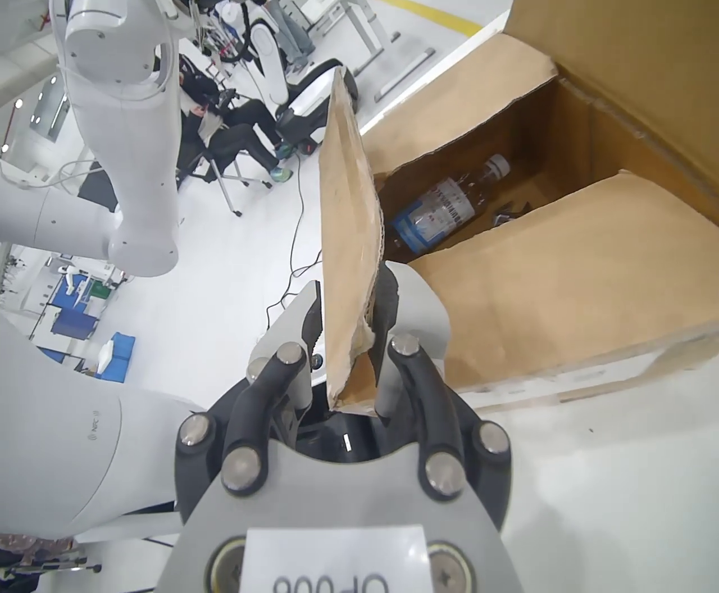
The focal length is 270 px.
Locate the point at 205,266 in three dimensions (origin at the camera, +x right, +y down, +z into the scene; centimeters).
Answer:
(-132.8, -21.0, 257.3)

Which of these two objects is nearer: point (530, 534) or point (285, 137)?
point (530, 534)

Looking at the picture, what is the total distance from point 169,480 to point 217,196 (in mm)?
3460

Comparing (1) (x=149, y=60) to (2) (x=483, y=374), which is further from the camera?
(1) (x=149, y=60)

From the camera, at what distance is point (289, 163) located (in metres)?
2.477

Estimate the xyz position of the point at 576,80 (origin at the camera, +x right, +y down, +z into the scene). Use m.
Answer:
(0.163, -0.146, 0.167)

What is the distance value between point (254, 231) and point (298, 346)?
235.5 centimetres

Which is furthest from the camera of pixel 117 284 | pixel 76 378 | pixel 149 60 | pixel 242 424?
pixel 117 284

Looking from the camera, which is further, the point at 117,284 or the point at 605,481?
the point at 117,284

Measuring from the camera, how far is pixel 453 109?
223mm

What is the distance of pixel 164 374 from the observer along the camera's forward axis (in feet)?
7.164

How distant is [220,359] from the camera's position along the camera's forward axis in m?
1.777

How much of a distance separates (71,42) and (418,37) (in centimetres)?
248.0

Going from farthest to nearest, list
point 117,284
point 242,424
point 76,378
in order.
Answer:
point 117,284
point 76,378
point 242,424

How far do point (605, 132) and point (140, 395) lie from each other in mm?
647

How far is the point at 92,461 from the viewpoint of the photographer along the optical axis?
332 millimetres

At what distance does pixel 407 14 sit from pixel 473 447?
3261 mm

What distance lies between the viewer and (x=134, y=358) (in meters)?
2.746

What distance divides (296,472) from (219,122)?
2576 mm

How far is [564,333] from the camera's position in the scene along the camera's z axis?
0.381 ft

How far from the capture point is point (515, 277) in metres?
0.138

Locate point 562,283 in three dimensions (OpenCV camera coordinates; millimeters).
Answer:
(105, -2, 123)

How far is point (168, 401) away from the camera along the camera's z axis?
1.577 feet
